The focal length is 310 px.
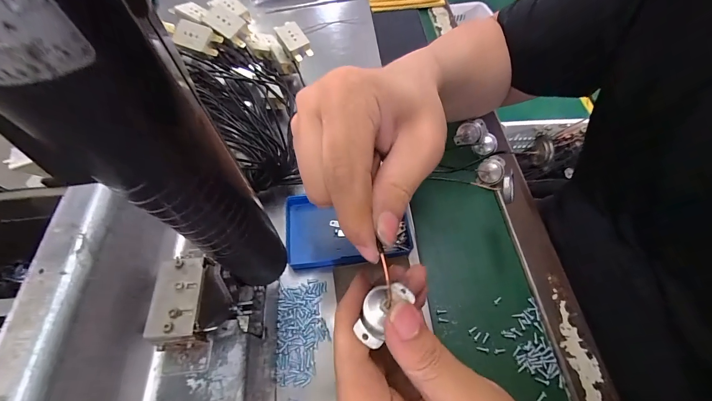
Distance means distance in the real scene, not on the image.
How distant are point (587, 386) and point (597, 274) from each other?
94 millimetres

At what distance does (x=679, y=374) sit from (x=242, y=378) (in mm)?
303

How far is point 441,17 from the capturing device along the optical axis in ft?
1.746

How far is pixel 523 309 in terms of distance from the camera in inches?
11.17

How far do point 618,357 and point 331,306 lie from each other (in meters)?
0.238

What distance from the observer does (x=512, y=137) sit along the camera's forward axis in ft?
3.618

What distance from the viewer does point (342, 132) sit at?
5.31 inches

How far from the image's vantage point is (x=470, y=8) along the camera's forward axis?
1.514 metres

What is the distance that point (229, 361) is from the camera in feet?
0.581

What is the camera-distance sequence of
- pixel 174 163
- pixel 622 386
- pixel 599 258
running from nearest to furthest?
1. pixel 174 163
2. pixel 622 386
3. pixel 599 258

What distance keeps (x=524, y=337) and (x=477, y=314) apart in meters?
0.042

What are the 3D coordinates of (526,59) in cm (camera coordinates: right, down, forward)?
(16.7, -13.8, 30.5)

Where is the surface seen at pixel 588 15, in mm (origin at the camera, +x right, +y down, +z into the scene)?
(189, -150, 254)

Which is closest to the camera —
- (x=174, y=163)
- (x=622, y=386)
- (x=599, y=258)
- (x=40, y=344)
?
(x=174, y=163)

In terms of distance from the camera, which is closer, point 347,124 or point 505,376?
point 347,124

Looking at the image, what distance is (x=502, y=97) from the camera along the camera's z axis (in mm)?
342

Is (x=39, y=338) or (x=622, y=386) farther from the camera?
(x=622, y=386)

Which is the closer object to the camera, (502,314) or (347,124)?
(347,124)

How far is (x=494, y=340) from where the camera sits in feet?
0.891

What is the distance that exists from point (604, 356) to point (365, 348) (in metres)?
0.245

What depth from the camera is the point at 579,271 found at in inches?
11.48

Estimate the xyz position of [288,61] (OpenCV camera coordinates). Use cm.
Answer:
(-8.5, -17.5, 39.2)

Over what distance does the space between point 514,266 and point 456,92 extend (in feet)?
0.576
